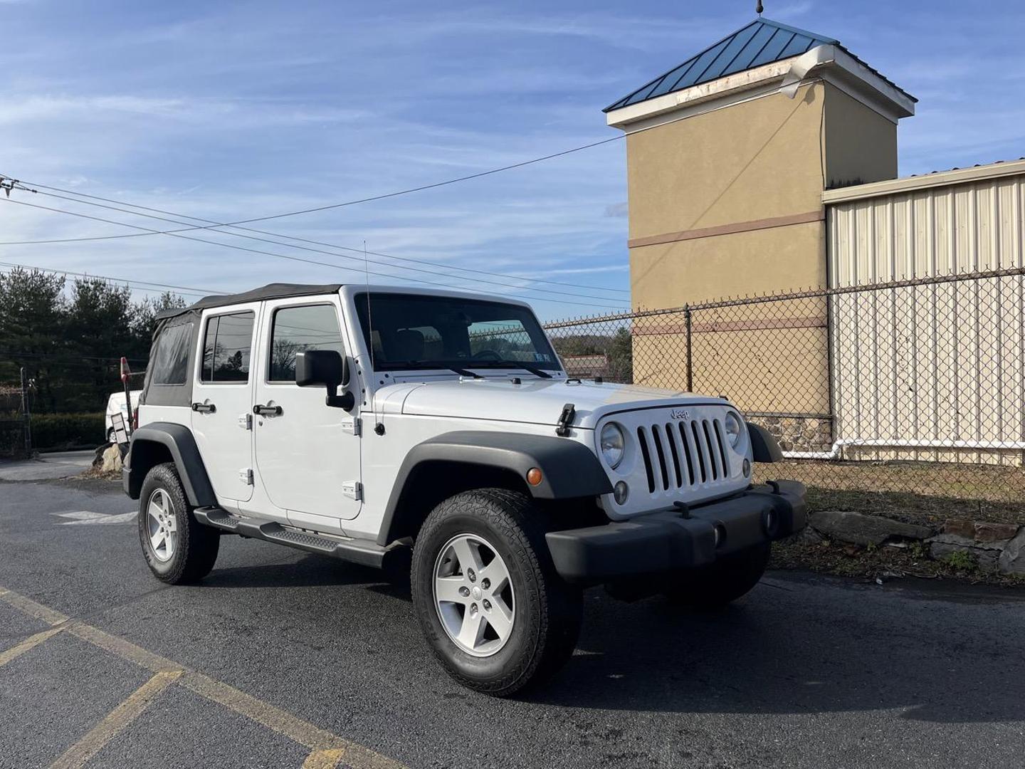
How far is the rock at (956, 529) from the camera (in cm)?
544.5
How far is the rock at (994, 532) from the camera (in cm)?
530.5
